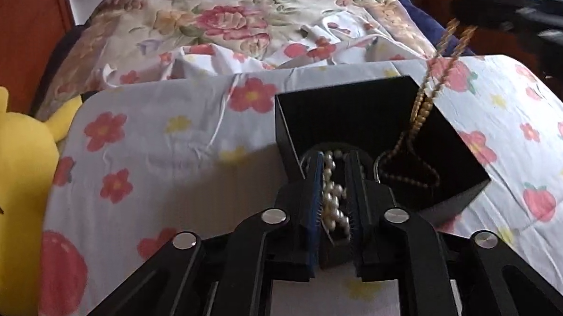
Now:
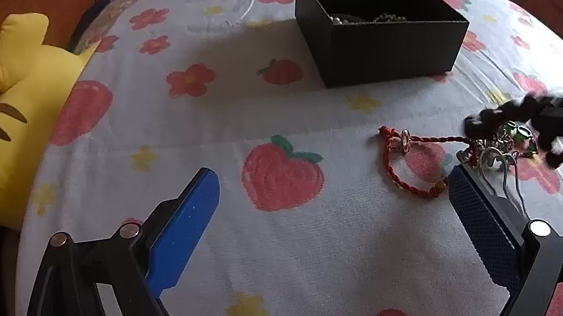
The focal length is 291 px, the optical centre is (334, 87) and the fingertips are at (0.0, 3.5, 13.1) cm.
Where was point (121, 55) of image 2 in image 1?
[81, 197]
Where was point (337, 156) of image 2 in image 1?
out of view
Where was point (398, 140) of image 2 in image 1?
out of view
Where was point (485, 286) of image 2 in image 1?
out of view
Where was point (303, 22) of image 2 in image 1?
[284, 153]
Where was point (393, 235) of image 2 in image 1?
out of view
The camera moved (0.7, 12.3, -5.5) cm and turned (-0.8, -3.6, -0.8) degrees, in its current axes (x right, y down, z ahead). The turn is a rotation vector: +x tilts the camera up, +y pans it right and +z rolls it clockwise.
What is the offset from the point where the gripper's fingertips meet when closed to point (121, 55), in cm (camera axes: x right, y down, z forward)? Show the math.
Match in image 1: (81, 197)
Lens distortion: too large to triangulate
Estimated depth ≈ 23.6 cm
Right of the camera ≈ -21.7 cm
Down from the camera ≈ -3.3 cm
From the fingertips = (right, down, depth) - fingertips = (-21.7, -3.3, 23.6) - (0.0, 3.5, 13.1) = (-21.7, -6.8, 10.5) cm
If I closed now, would that point be between the fingertips? no
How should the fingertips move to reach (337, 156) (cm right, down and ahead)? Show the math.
Match in image 1: out of view, so can't triangulate
Estimated depth ≈ 18.1 cm
Right of the camera = (x - centre x) · depth / focal length = (337 - 334) · 18.1 / 291 = 0.2 cm
Down from the camera = (y - centre y) · depth / focal length = (156 - 87) · 18.1 / 291 = 4.3 cm
From the fingertips = (right, down, depth) - fingertips = (0.2, 4.3, 18.1) - (0.0, 3.5, 13.1) = (0.2, 0.8, 5.0) cm
If I closed now, would that point be between the fingertips? no
